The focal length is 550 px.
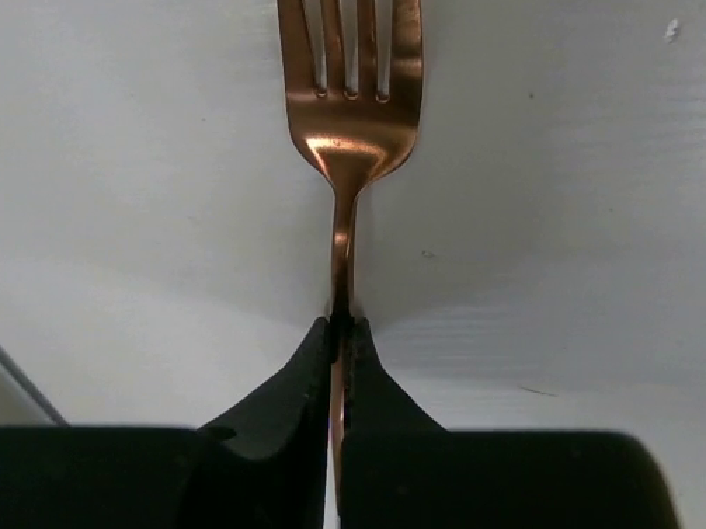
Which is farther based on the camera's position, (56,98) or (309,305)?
(309,305)

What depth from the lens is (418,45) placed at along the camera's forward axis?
0.319 ft

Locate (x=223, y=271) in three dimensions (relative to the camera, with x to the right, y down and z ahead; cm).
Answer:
(-3.4, 0.2, 14.5)

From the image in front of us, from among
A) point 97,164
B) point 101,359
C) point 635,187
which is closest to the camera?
point 635,187

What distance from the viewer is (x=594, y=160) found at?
0.107 metres

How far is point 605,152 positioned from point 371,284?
0.202 ft

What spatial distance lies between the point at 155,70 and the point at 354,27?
42 millimetres

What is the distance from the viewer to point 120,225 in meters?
0.141

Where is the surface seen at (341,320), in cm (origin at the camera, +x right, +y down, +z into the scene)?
(-0.3, 1.5, 14.3)

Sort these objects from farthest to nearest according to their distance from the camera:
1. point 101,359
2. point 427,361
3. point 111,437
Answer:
point 101,359
point 427,361
point 111,437

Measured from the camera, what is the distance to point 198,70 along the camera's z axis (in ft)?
0.360

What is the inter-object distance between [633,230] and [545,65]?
42 millimetres

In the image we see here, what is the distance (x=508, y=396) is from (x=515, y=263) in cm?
5.0

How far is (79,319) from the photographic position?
0.170 metres

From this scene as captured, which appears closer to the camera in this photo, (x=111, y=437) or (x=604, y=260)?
(x=111, y=437)

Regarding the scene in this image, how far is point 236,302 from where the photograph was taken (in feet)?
0.500

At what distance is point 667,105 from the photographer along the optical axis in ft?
0.321

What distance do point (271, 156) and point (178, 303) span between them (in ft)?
0.197

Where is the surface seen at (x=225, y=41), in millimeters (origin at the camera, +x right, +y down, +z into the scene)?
(-24, -42, 105)

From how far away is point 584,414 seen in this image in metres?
0.158

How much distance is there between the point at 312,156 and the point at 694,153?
73mm

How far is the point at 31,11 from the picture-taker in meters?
0.108

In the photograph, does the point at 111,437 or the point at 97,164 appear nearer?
the point at 111,437
